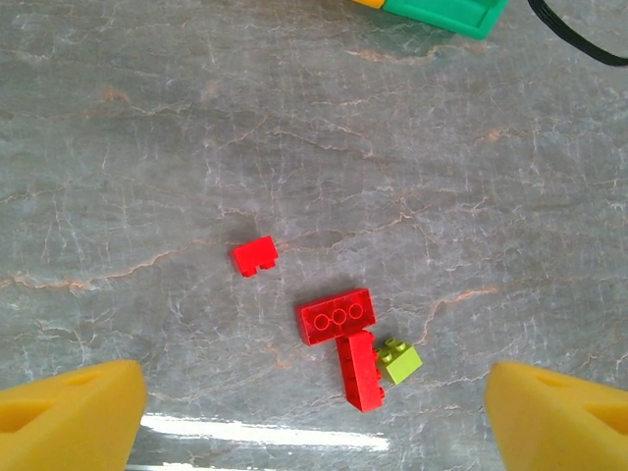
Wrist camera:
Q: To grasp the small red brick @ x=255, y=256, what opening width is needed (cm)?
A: 2.3 cm
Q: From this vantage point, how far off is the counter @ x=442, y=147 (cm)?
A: 40.2 cm
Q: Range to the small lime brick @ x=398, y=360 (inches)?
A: 12.9 in
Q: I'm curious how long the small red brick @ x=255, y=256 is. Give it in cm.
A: 3.5 cm
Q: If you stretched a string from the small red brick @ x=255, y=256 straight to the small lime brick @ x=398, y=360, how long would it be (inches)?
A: 6.0 in
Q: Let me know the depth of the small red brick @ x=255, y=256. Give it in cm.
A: 29.7 cm
